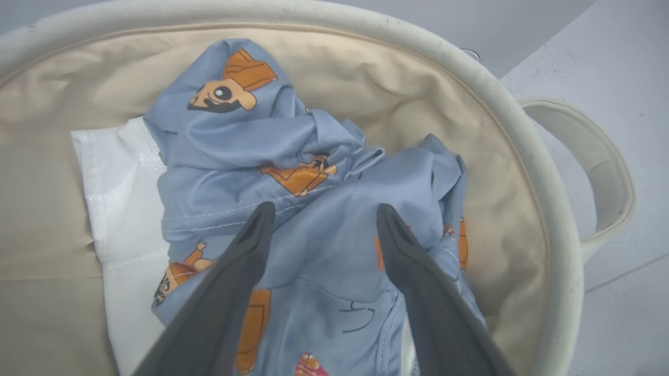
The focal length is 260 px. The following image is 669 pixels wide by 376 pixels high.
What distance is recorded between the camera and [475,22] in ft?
0.606

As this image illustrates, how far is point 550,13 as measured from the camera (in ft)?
0.640

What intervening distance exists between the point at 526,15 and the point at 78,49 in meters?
0.292

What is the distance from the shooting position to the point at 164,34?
0.127 m

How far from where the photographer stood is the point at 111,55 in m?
0.127

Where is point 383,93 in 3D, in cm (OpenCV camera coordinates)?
(3.0, -5.3, 15.3)

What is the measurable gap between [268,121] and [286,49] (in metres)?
0.043

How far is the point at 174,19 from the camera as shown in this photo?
121 mm

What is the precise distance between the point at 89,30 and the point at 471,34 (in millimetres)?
244

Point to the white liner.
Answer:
(120,209)

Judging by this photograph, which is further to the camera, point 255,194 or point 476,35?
point 476,35

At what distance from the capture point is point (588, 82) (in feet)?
1.520

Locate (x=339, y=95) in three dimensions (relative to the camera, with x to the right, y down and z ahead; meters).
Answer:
(0.004, -0.053, 0.158)

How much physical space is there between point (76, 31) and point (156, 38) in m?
0.034

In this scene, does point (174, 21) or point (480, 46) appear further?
point (480, 46)

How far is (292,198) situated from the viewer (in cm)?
12.0

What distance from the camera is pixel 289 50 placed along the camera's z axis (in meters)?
0.135

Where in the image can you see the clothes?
(246, 151)
